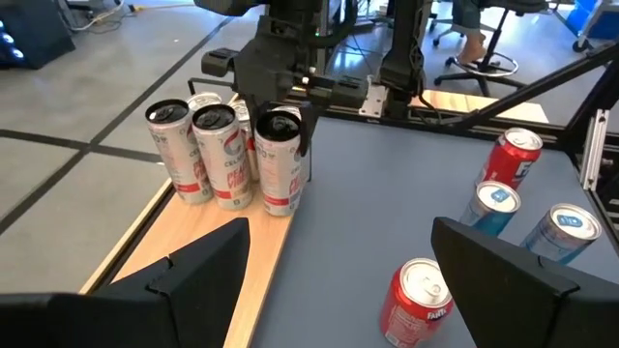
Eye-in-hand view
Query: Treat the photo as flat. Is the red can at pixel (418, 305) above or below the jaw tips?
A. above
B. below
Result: B
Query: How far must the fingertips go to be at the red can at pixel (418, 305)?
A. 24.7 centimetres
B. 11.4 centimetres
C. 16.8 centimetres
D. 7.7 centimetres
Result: A
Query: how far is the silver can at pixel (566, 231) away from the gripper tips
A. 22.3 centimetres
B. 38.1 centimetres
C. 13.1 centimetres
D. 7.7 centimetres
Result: B
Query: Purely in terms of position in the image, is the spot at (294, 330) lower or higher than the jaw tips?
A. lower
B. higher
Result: A
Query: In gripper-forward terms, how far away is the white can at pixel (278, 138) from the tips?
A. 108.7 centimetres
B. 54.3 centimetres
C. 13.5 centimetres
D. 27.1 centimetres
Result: D
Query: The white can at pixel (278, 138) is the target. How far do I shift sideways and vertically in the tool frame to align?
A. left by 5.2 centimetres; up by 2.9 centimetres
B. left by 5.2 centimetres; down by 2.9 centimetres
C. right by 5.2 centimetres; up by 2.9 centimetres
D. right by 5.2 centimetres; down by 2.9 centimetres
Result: B
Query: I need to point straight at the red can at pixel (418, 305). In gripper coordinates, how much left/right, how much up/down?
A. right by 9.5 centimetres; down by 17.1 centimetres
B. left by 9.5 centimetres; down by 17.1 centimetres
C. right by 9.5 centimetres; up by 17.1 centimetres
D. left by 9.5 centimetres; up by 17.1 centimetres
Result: A
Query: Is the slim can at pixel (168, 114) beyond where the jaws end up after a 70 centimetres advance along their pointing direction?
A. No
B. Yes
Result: A
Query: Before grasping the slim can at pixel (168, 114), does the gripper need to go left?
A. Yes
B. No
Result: A
